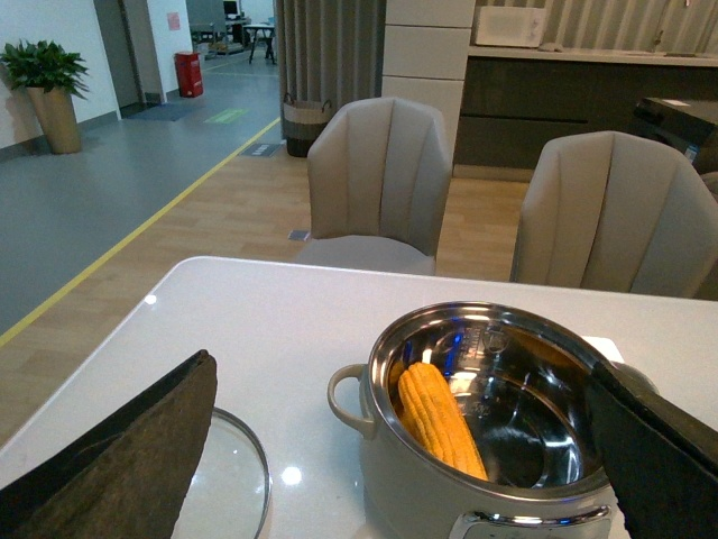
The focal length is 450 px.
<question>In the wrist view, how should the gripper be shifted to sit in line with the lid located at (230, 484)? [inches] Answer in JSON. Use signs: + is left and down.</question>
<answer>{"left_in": 5.4, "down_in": 13.3}</answer>
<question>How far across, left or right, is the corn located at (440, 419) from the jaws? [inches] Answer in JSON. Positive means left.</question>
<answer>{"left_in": -2.5}</answer>
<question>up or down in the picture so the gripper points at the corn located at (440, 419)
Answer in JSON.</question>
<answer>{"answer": "down"}</answer>
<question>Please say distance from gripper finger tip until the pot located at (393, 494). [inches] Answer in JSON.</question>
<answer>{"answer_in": 12.5}</answer>
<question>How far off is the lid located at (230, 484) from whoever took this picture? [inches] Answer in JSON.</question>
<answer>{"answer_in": 17.7}</answer>
